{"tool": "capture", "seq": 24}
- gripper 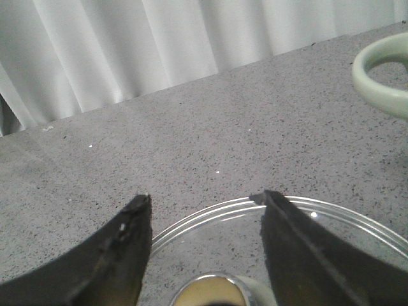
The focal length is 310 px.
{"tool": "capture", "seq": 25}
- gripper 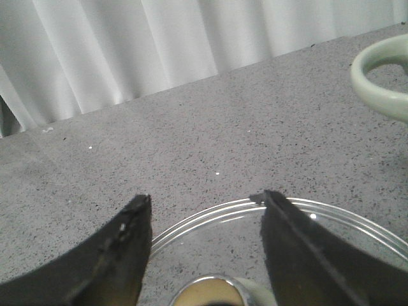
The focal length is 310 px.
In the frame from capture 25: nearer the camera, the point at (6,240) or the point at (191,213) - The point at (191,213)
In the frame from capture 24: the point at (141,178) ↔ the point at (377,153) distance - 249 mm
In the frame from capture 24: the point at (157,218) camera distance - 310 mm
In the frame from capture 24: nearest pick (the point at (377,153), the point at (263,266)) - The point at (263,266)
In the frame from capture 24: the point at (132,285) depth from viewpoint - 89 mm
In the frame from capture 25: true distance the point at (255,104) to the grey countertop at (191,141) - 101 mm
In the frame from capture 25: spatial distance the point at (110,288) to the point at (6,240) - 378 mm
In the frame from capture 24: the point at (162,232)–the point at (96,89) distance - 404 mm
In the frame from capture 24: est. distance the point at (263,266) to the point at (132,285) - 162 mm
